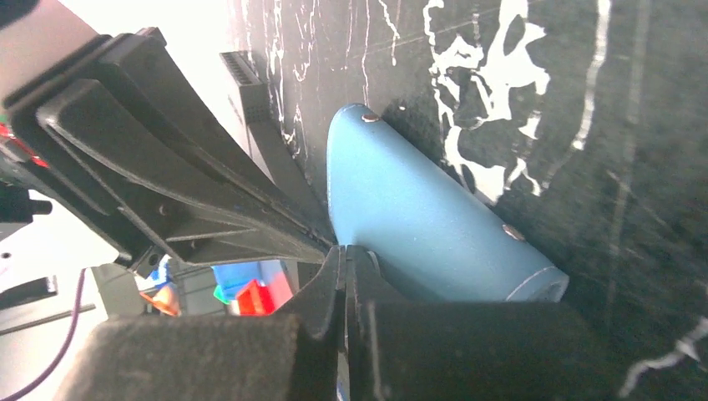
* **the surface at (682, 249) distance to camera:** 0.061 metres
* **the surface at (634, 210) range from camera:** 0.066 metres
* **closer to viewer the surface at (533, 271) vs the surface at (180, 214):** the surface at (533, 271)
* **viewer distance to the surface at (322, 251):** 0.169 metres
